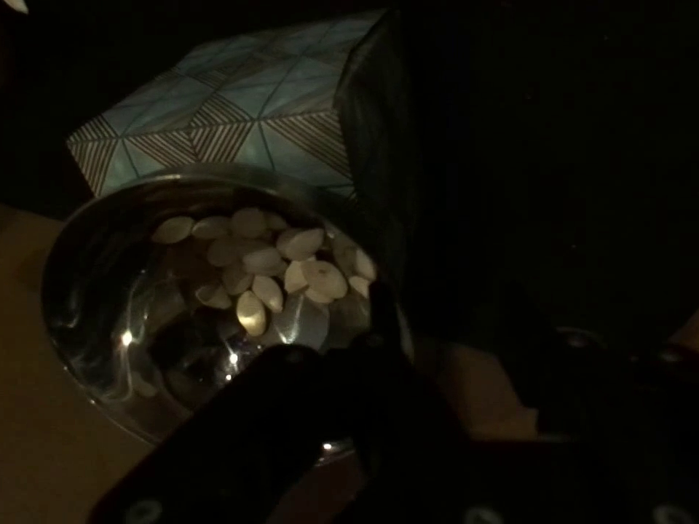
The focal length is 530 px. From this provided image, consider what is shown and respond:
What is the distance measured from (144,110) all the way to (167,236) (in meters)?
0.05

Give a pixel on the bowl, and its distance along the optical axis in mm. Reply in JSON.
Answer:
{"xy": [167, 327], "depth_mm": 212}

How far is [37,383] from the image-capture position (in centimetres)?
32.0

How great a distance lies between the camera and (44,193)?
409mm

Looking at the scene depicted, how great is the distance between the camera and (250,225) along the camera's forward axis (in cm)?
19.7

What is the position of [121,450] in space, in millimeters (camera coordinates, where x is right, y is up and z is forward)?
(-128, -106, 299)

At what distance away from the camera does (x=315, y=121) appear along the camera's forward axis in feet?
0.58

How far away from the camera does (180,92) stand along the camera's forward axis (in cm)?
21.9

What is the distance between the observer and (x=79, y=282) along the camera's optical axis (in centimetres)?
18.7

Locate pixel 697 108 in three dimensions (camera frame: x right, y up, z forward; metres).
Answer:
(0.174, 0.077, 0.269)

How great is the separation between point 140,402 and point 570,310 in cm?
28.3

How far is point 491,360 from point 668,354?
29.4cm

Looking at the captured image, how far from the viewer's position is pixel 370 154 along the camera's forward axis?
21.1cm

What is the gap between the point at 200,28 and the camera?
30.1 centimetres

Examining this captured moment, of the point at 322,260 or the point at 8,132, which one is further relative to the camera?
the point at 8,132

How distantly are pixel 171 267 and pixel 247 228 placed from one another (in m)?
0.04

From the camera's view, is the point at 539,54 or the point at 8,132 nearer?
the point at 539,54

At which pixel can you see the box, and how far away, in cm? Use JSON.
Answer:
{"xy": [224, 95], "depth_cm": 20.3}

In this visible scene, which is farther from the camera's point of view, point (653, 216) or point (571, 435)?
point (653, 216)
